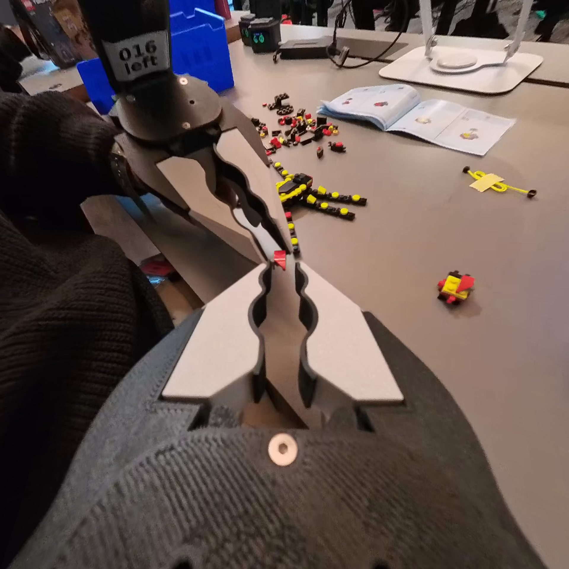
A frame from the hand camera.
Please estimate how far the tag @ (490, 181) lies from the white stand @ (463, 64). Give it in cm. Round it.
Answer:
About 31 centimeters
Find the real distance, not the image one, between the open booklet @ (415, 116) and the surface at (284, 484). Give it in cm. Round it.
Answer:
About 46 centimeters
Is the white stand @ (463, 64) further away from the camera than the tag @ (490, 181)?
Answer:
Yes
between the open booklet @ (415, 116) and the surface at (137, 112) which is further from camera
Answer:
The open booklet @ (415, 116)
